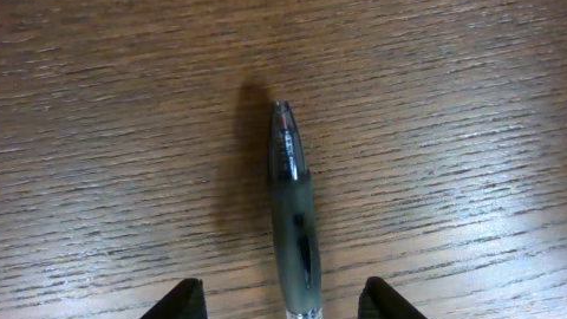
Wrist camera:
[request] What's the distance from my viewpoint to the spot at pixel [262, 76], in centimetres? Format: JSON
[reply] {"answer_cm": 8.7}
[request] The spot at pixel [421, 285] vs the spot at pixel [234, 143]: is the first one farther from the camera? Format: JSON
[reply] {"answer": true}
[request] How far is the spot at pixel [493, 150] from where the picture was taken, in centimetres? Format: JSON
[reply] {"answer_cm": 9.8}
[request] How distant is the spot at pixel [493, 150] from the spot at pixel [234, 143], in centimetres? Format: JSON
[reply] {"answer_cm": 6.6}
